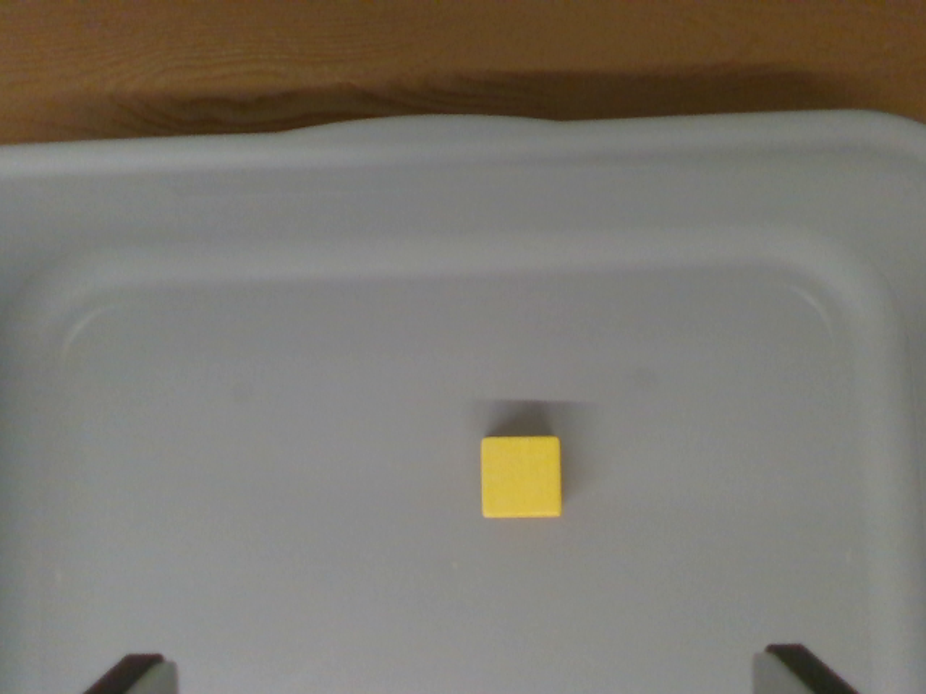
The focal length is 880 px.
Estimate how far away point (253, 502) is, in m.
0.537
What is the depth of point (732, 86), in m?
0.555
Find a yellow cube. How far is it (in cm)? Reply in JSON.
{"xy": [523, 487], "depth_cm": 49.1}
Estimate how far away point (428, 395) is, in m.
0.537
